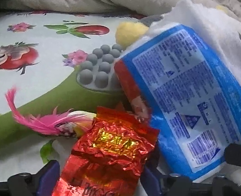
Where along the depth axis is the crumpled red foil packet near (x=100, y=164), counting from the camera?
1: 27 centimetres
2: 14 centimetres
2

What is the distance between the camera and the pink feather near (x=48, y=124)?
1: 4 centimetres
2: 8 centimetres
3: 16 centimetres
3

What's the distance from my viewpoint to the spot at (x=115, y=117)?
1: 54 centimetres
2: 29 centimetres
3: 16 centimetres
4: 100 centimetres
3

